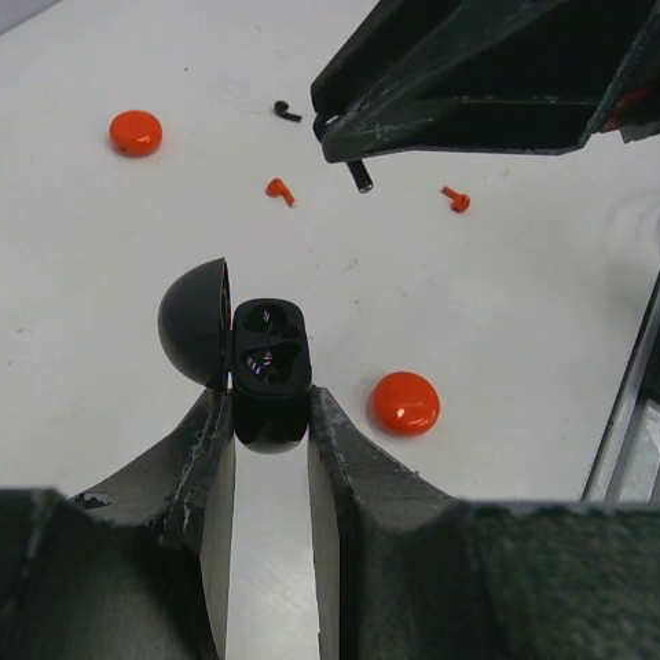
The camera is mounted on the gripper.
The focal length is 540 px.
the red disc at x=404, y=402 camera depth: 38.4 centimetres
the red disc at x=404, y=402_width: 4.8 centimetres
